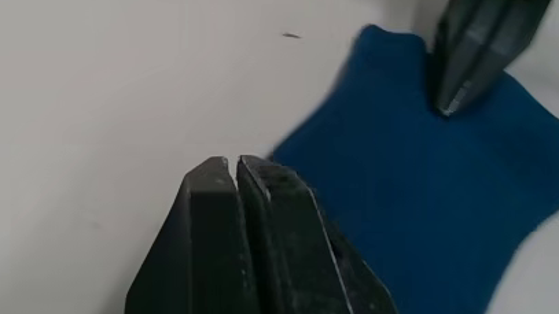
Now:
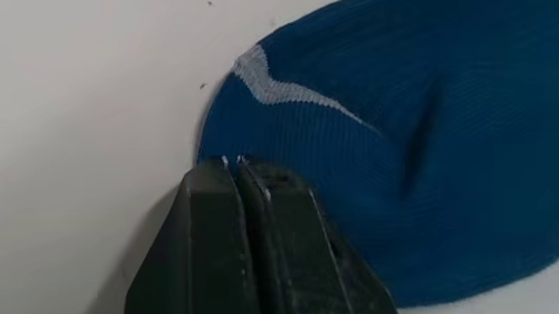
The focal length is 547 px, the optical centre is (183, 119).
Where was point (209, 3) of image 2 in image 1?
[74, 234]
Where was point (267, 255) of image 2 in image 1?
on the gripper
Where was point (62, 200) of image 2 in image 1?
out of view
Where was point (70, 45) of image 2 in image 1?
out of view
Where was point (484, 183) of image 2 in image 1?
out of view
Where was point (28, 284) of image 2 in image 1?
out of view
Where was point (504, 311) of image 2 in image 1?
out of view
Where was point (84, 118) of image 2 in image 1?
out of view
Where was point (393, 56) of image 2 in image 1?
hidden
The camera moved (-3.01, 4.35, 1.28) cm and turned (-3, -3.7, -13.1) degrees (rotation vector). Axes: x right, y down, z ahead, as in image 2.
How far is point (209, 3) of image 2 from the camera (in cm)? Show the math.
In image 1: (74, 234)
Lens distortion: small
Without the rotation = (74, 234) rotated by (3, 3.7, 13.1) degrees = (91, 180)
Parallax in y = 180 - 3 = 177 px
Pixels from centre = 180 - 119 = 61 px
Depth = (focal length * move down - pixels from centre * move ahead) / parallax = (547 * 4.35 - 61 * 1.28) / 177 = (2379.45 - 78.08) / 177 = 2301.37 / 177 = 13.0 cm
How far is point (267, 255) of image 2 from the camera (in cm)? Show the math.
In image 1: it moves with the camera, so can't triangulate
Estimated depth: about 6.7 cm
